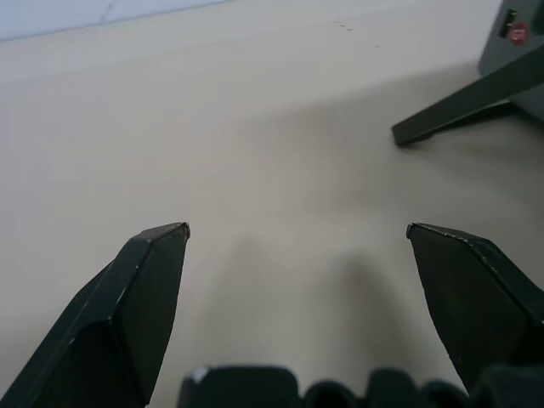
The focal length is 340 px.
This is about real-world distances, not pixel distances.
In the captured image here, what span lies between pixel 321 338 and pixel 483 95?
99 mm

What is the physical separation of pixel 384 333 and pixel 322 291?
2.4 cm

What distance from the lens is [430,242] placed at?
9.1cm

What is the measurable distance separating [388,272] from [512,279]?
0.055 m

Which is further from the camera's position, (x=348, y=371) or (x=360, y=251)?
(x=360, y=251)

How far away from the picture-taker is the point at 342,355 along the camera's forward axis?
3.95 inches

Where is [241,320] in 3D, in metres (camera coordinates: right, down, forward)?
(-0.010, 0.037, 0.110)

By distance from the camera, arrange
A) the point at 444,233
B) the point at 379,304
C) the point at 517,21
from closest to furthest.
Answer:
the point at 444,233 → the point at 379,304 → the point at 517,21

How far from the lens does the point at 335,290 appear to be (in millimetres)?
116

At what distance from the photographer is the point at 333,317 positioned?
109 millimetres

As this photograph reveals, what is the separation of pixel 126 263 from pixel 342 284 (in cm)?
7.5

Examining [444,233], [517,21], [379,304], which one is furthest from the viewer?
[517,21]

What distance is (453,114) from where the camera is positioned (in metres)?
0.131

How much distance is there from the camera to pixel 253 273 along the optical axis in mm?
123

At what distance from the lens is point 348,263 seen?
0.124 metres

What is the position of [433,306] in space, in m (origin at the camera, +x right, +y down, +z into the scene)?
(0.042, 0.026, 0.087)

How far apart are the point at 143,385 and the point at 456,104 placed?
0.452 ft

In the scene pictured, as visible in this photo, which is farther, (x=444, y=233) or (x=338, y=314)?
(x=338, y=314)

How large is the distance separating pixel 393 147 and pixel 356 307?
0.315 feet

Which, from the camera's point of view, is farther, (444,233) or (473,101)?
(473,101)

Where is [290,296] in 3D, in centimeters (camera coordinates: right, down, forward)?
(0.6, 3.1, 11.6)

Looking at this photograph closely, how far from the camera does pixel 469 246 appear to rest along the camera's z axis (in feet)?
0.239

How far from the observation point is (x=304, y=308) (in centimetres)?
11.3
